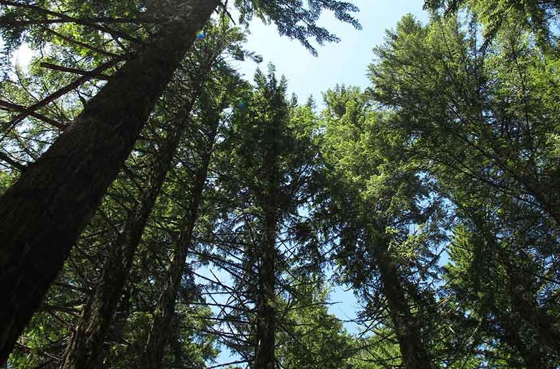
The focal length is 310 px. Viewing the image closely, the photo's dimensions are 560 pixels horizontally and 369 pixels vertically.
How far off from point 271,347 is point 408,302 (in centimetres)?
469

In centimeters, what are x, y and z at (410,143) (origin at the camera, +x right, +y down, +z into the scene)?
(401, -125, 946)

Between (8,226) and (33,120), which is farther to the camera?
(33,120)

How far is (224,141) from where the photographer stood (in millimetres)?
9016

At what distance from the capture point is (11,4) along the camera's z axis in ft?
8.58

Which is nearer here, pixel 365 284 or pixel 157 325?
pixel 157 325

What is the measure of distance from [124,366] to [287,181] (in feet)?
19.3

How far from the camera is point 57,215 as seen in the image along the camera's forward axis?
180cm

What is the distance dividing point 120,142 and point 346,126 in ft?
37.2

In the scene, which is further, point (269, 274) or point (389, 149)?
point (389, 149)

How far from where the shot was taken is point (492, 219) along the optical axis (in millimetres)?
7809

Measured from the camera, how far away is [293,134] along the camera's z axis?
31.2 feet

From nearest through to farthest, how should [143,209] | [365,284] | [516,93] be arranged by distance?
[143,209]
[516,93]
[365,284]

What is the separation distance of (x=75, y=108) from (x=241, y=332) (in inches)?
296

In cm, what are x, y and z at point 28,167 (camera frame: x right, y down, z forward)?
(-164, -11, 200)

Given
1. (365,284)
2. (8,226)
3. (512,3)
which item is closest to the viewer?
(8,226)

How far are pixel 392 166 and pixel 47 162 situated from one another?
9.22m

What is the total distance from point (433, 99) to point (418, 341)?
627 centimetres

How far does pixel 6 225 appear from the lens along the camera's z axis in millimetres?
1600

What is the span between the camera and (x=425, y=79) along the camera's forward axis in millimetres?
8750

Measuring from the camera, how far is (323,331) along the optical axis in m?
12.5

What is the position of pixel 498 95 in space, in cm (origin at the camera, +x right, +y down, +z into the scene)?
(579, -237, 813)

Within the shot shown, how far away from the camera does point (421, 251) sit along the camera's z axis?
764 cm
